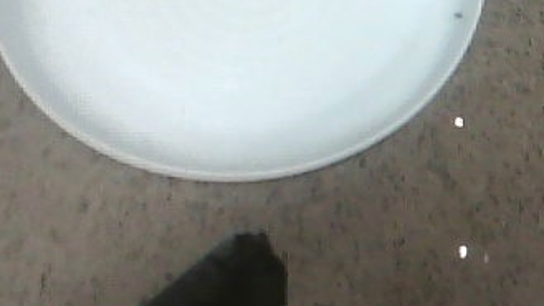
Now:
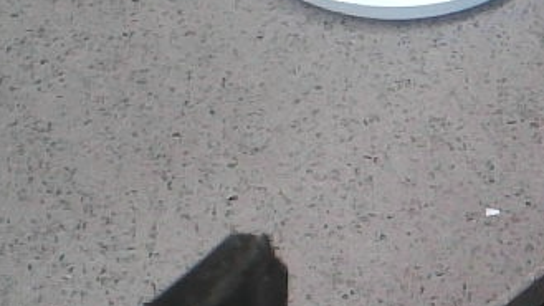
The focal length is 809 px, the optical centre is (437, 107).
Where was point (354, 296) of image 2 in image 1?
out of view
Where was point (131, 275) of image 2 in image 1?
out of view
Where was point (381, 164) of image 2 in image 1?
out of view
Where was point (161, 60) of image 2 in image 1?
out of view
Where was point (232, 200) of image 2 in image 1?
out of view
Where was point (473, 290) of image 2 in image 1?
out of view
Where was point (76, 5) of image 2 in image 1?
out of view
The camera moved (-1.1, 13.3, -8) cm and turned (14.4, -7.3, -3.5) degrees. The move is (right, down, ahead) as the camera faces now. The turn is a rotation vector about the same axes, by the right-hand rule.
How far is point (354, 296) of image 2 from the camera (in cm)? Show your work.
In image 1: out of view, so can't triangulate
Depth by eye: about 29.6 cm
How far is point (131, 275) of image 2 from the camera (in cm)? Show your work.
In image 1: out of view, so can't triangulate
Depth by eye: about 30.1 cm
